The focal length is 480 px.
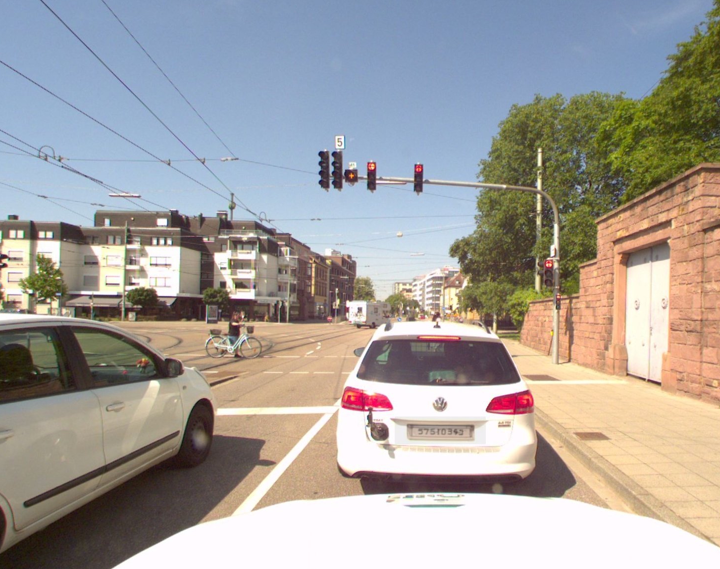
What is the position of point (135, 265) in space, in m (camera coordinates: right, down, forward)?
(-29.31, -2.29, 68.98)

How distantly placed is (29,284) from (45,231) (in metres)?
13.3

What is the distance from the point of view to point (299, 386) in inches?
401

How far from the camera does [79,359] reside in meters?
3.59

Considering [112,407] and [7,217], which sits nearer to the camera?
[112,407]

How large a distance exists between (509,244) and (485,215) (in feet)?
13.4

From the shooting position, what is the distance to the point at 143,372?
14.7 ft

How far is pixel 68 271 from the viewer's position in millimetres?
69418

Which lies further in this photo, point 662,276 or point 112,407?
point 662,276

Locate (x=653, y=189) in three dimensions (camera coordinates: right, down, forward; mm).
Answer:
(5845, -1857, 8942)

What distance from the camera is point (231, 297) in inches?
2838

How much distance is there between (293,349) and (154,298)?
162ft

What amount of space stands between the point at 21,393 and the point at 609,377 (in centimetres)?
1065

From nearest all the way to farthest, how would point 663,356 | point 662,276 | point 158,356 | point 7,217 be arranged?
point 158,356
point 663,356
point 662,276
point 7,217

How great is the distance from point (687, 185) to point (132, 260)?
7175cm

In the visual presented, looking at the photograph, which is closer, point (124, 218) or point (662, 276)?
point (662, 276)

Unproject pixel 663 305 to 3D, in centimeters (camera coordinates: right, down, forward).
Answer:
(614, 42, 896)

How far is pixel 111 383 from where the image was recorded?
3733 millimetres

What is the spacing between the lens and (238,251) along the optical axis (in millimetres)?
72196

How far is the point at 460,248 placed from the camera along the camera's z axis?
2746 cm

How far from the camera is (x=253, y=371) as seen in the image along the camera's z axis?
12862mm

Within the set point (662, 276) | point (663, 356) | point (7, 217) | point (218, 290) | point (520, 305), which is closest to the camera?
point (663, 356)

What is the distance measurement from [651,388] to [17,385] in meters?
9.50
